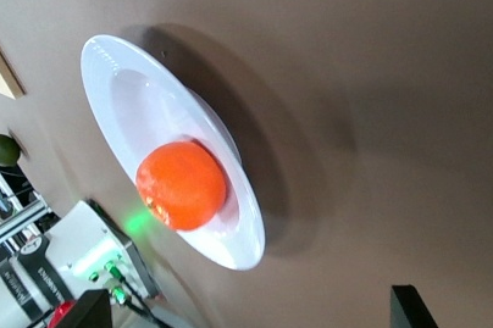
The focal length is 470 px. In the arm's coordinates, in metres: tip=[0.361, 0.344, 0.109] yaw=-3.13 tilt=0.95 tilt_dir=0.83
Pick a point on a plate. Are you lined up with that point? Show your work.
Plate: pixel (121, 89)
Spot straight below the gripper: (419, 131)
Gap right in the image: about -0.251 m
Gap up in the image: about -0.099 m (as if seen from straight overhead; perspective puts the point's pixel above the landing spot)
Image right, in the arm's axes = (cos(yaw), sin(yaw)) = (cos(-3.13), sin(-3.13)) = (-1.000, -0.012)
Image up, in the arm's axes = (-sin(yaw), cos(yaw)) = (0.012, -1.000)
Move = gap right * image right + gap up * image up = -0.251 * (-1.000, -0.012) + (-0.099) * (0.012, -1.000) = (0.250, 0.102) m
New position = tip + move = (0.361, 0.344) + (0.250, 0.102) = (0.611, 0.446) m
Distance to move = sqrt(0.250^2 + 0.102^2) = 0.270 m
Lined up (within 0.02 m)? 0.270 >= 0.02, so no
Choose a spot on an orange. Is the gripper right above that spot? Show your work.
Orange: pixel (179, 185)
Spot straight below the gripper: (419, 131)
Gap right in the image: about -0.149 m
Gap up in the image: about -0.122 m
Image right, in the arm's axes = (cos(yaw), sin(yaw)) = (cos(-3.13), sin(-3.13)) = (-1.000, -0.012)
Image up, in the arm's axes = (-sin(yaw), cos(yaw)) = (0.012, -1.000)
Move = gap right * image right + gap up * image up = -0.149 * (-1.000, -0.012) + (-0.122) * (0.012, -1.000) = (0.148, 0.124) m
New position = tip + move = (0.361, 0.344) + (0.148, 0.124) = (0.509, 0.468) m
Distance to move = sqrt(0.148^2 + 0.124^2) = 0.193 m
Lined up (within 0.02 m)? 0.193 >= 0.02, so no
